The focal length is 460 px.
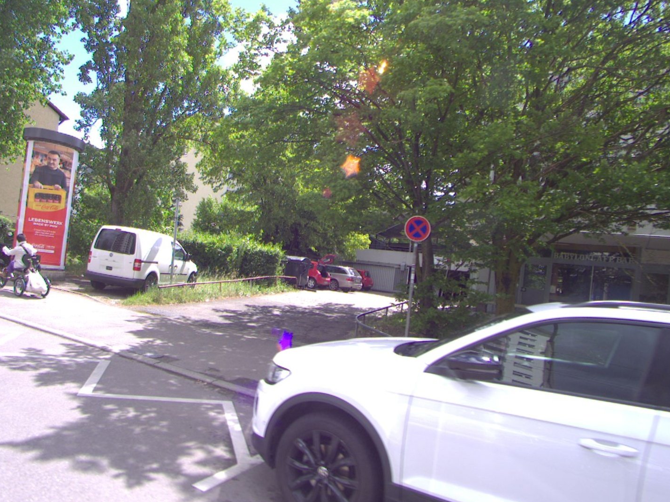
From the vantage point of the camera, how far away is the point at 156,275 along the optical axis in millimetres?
12972

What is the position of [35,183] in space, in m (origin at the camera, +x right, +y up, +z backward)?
(-8.49, 1.84, -12.57)

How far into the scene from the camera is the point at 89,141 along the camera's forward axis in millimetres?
16555

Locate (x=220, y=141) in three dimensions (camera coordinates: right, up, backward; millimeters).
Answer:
(-1836, 1670, -7280)

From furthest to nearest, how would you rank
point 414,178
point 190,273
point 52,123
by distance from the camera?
point 52,123
point 190,273
point 414,178

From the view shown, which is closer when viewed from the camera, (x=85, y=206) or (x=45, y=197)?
(x=45, y=197)

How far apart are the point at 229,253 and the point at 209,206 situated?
2705 cm

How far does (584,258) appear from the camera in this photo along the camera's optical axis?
65.5 ft

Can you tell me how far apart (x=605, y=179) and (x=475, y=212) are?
2.34m

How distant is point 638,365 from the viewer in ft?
11.2

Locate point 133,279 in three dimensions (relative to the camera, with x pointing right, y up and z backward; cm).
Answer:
(-543, -72, -1203)

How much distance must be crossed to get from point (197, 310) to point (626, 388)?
10.1m

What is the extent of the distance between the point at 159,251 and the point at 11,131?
11.4 metres

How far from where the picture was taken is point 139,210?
54.1 feet

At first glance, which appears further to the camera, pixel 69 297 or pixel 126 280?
pixel 126 280

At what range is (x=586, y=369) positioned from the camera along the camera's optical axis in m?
3.62

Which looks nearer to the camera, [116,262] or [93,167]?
[116,262]

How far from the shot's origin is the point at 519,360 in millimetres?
3787

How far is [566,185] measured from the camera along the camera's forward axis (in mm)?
9070

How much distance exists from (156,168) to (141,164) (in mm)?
861

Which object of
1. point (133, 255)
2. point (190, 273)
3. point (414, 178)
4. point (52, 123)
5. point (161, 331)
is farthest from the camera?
point (52, 123)

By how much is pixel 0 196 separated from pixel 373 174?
30852 millimetres

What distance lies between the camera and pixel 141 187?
55.4 ft
